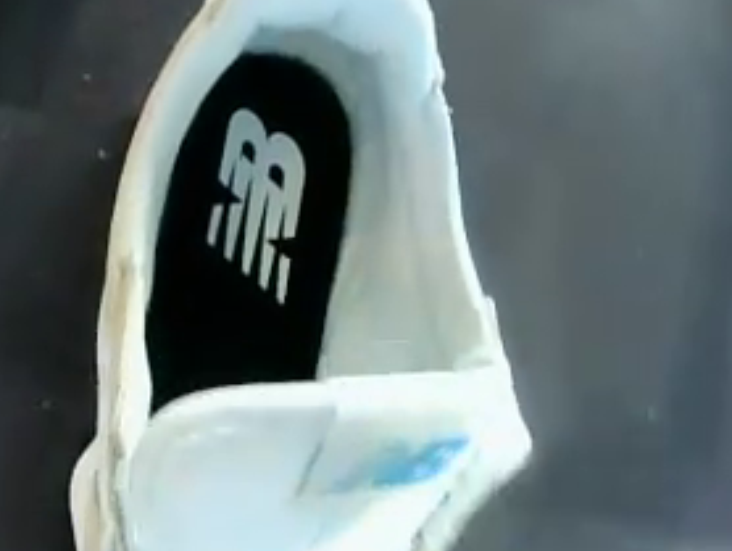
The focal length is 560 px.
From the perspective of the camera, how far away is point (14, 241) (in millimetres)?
181

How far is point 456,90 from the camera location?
24.1 centimetres

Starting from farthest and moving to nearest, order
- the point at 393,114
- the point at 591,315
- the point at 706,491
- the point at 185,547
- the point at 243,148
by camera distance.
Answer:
1. the point at 706,491
2. the point at 591,315
3. the point at 243,148
4. the point at 393,114
5. the point at 185,547

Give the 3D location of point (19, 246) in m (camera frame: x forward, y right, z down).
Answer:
(0.181, -0.129, -0.017)

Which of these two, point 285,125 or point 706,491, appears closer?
point 285,125

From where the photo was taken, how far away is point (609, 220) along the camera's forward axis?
267 millimetres

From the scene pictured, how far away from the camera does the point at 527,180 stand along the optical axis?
251mm

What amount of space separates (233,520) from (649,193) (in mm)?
277

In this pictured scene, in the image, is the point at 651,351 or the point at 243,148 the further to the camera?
the point at 651,351

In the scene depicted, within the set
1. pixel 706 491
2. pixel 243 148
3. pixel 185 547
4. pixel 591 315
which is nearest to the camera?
pixel 185 547

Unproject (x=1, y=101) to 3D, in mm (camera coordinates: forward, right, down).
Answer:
(181, -138, -79)

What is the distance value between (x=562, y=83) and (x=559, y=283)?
0.102 m

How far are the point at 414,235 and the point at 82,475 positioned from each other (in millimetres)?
143

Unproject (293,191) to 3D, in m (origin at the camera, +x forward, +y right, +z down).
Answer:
(0.176, -0.022, -0.027)

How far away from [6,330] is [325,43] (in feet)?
0.511

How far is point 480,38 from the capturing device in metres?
0.248

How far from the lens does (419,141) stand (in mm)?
134

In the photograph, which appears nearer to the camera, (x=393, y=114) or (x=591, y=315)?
(x=393, y=114)

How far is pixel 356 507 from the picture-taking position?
0.098 metres

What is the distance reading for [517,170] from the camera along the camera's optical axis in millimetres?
249

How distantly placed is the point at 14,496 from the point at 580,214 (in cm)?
28.5

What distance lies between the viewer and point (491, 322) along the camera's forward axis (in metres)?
0.130
